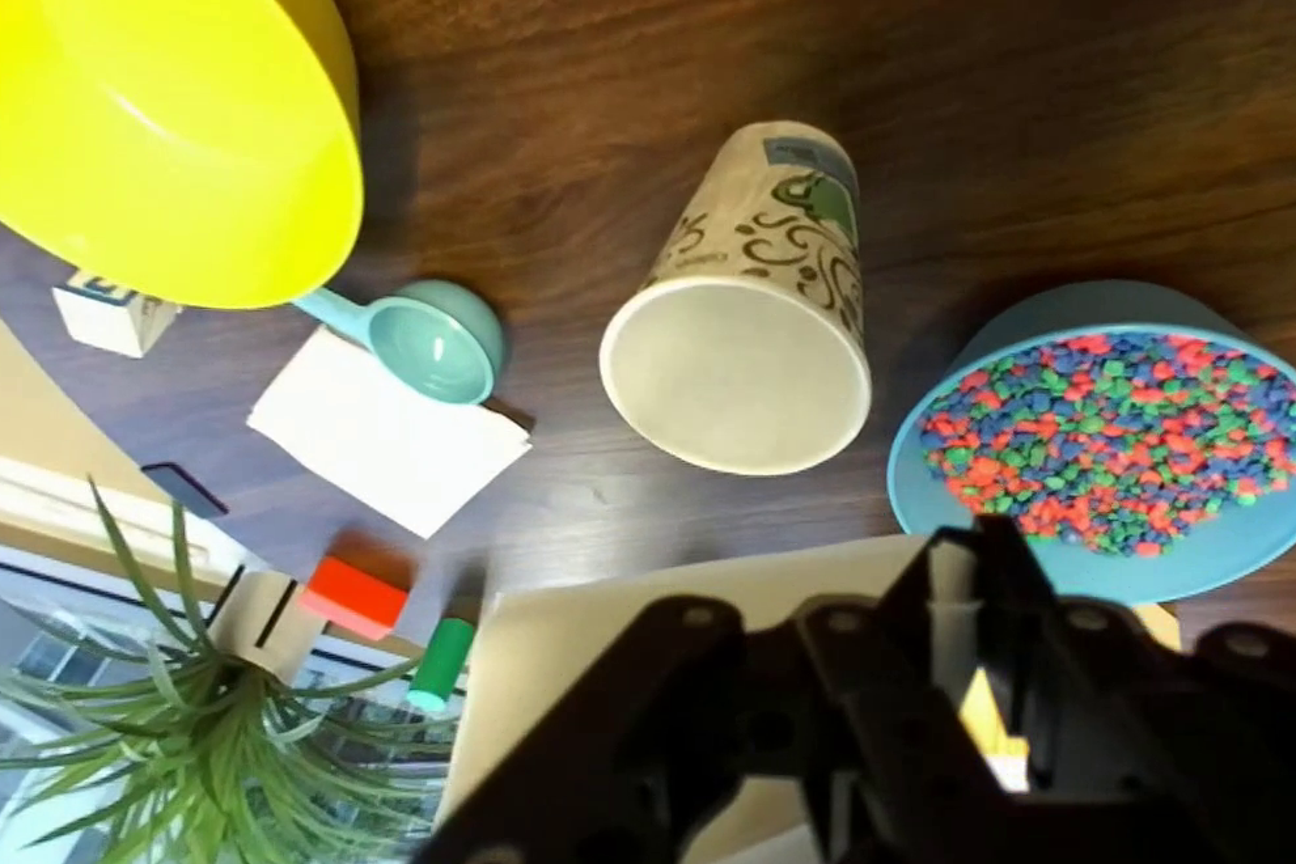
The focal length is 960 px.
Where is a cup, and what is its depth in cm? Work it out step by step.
Position in the image: (778, 236)
Endpoints: (621, 308), (863, 292)
Span in pixels = sqrt((863 - 621)^2 + (308 - 292)^2) = 243 px
True span: about 7.9 cm
Distance from the camera = focal length * true span / span in pixels = 960 * 7.9 / 243 = 31.2 cm
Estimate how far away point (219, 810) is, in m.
0.918
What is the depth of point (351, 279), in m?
0.457
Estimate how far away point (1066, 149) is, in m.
0.354
